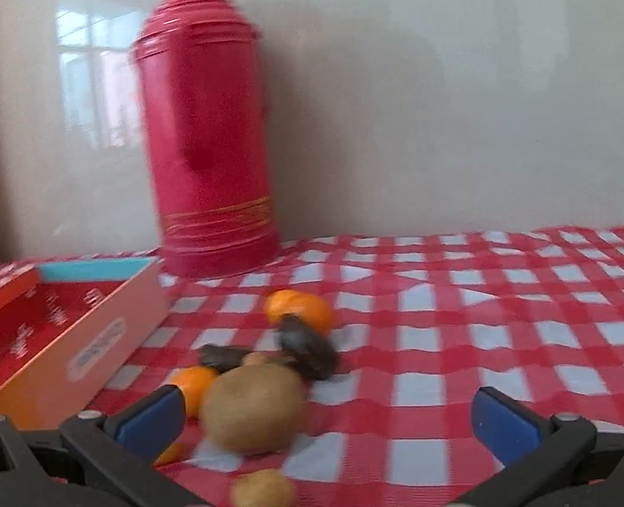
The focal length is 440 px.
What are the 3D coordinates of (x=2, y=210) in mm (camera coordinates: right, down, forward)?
(-613, -97, 717)

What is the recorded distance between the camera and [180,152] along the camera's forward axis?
1.461 ft

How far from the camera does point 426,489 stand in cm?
18.4

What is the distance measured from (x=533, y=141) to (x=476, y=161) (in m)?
0.085

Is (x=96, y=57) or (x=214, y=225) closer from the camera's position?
(x=214, y=225)

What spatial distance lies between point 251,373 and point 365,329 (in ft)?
0.450

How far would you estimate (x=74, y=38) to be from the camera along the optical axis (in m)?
0.590

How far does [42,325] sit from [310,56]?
0.460 metres

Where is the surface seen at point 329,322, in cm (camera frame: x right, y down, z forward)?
(1.2, 5.0, 31.5)

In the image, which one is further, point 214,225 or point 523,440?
point 214,225

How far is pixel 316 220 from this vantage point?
2.002 feet

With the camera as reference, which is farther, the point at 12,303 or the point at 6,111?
the point at 6,111

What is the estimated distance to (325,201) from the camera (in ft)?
1.967

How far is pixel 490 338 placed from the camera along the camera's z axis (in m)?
0.303

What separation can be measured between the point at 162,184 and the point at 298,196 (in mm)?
197

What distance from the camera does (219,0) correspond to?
1.426 feet

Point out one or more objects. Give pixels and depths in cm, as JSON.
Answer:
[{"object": "small yellowish fruit", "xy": [263, 491], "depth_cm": 17.3}, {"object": "box", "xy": [98, 340], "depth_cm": 29.3}, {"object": "tall red thermos", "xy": [211, 127], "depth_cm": 44.4}, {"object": "brown kiwi-like fruit", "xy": [255, 414], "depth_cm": 20.8}]

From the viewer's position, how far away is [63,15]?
1.902 feet
